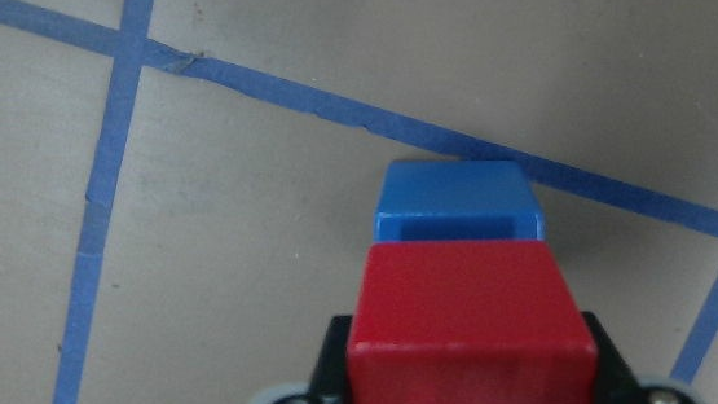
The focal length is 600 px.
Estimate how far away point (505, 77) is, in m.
0.21
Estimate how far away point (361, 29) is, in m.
0.21
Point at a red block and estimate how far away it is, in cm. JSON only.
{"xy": [472, 348], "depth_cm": 12.0}
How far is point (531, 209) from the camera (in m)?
0.17
